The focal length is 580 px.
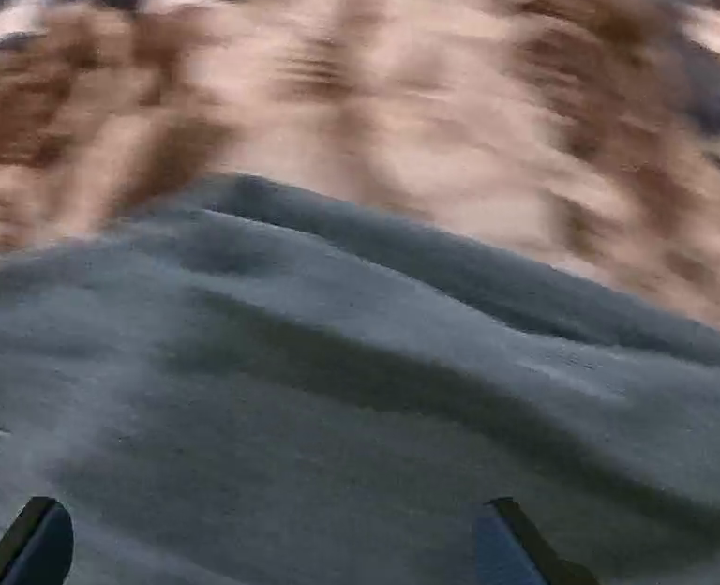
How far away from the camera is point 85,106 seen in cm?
20.4

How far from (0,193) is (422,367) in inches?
6.96

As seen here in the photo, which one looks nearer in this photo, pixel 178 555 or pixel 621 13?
pixel 178 555

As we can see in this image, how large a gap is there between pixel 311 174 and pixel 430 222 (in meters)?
0.043

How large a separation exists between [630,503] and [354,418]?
98 mm

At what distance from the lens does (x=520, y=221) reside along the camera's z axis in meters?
0.187

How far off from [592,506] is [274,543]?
0.342 feet

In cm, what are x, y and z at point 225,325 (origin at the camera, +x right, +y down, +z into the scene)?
(-4.4, 1.1, 18.5)

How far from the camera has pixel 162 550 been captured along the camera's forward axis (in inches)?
6.55

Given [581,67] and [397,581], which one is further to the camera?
[581,67]

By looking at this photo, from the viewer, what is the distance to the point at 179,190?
0.195 meters

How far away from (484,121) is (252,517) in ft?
0.506

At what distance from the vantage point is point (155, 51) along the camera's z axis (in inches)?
8.17

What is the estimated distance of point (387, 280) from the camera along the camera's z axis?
0.186 metres

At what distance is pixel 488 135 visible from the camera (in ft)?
0.634

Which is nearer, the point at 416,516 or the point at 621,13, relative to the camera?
the point at 416,516

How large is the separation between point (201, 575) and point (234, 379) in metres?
0.066

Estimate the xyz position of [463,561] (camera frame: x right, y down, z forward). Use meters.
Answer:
(0.035, 0.084, 0.167)

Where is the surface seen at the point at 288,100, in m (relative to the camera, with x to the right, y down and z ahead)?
(-0.024, -0.070, 0.200)

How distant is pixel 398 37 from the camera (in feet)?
0.666

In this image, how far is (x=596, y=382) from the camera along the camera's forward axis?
177 millimetres
